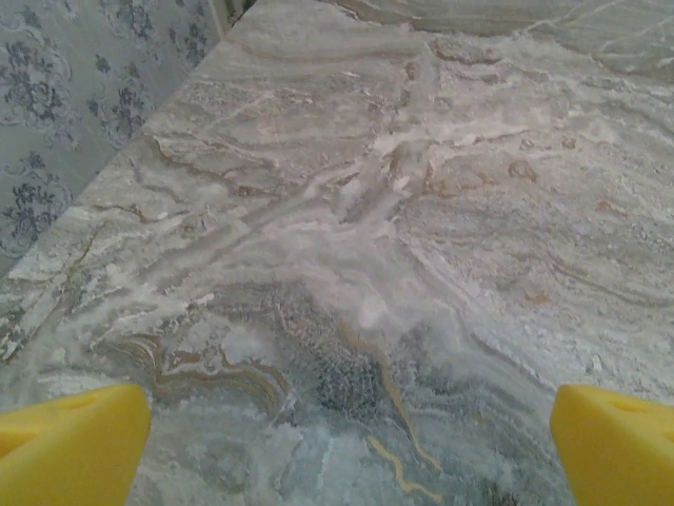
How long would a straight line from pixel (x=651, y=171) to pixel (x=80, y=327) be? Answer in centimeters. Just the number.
27.5
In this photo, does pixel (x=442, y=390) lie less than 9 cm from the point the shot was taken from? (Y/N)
N
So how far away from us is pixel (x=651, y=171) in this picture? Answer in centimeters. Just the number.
19.8
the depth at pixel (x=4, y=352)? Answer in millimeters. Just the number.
177
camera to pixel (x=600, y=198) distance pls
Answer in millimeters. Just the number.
191
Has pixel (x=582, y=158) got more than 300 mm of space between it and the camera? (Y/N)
N
